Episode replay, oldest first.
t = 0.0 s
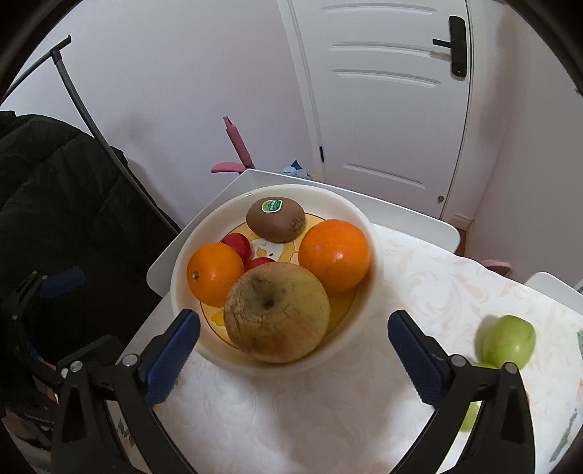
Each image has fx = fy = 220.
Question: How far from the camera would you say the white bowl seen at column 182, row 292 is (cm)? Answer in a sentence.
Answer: Looking through the camera, the white bowl seen at column 182, row 292 is about 19.4 cm away.

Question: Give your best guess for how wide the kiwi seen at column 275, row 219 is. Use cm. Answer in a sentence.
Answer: The real width of the kiwi seen at column 275, row 219 is roughly 6.2 cm.

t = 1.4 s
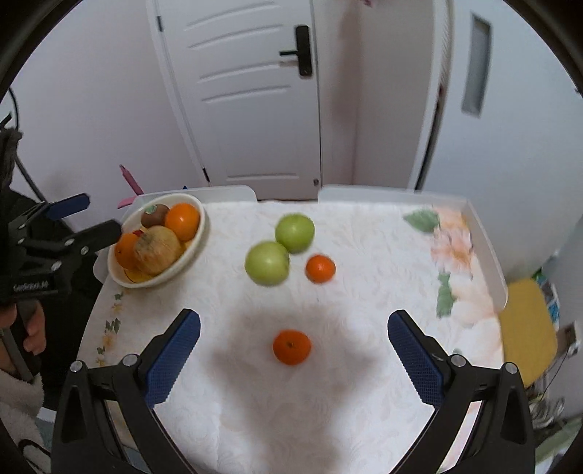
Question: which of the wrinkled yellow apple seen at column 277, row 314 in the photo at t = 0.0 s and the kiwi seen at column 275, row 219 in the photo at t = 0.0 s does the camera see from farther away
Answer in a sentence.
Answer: Of the wrinkled yellow apple seen at column 277, row 314 in the photo at t = 0.0 s and the kiwi seen at column 275, row 219 in the photo at t = 0.0 s, the more remote from the camera is the kiwi.

